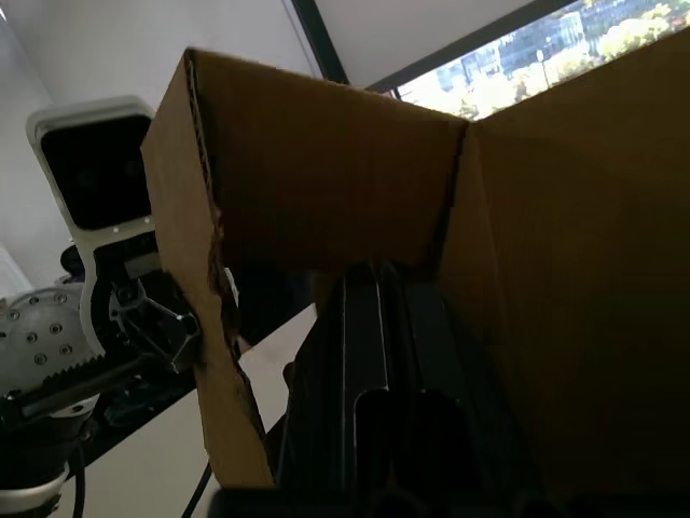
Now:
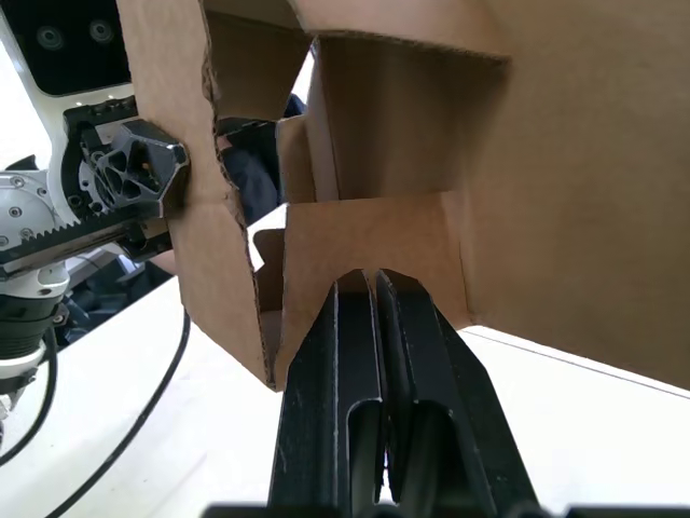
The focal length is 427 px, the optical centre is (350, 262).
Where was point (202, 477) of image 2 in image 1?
out of view
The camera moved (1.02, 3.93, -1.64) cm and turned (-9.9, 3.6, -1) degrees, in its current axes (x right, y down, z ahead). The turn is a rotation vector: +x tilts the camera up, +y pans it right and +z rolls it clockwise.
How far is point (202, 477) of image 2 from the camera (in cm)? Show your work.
Match in image 1: out of view, so can't triangulate
Depth ~ 31.1 cm
